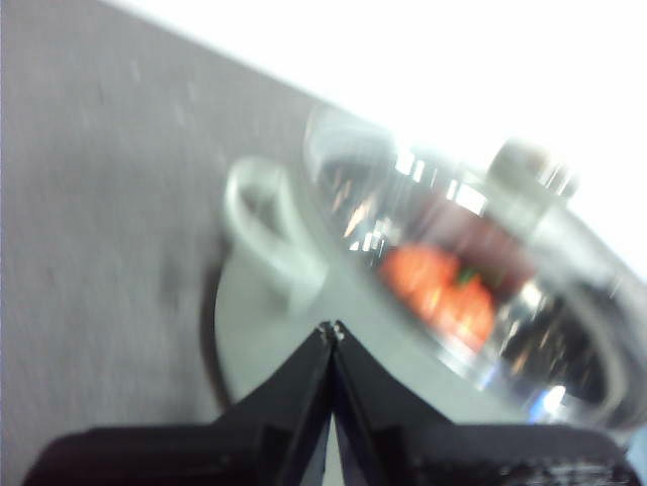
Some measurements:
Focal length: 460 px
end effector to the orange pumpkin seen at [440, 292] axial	14.4 cm.
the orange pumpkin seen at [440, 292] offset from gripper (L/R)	Right by 6.9 cm.
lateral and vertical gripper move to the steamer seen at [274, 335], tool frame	Left by 2.8 cm / down by 5.1 cm.
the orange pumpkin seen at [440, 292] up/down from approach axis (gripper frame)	Down by 5.8 cm.
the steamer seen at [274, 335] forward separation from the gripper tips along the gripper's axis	8.2 cm.
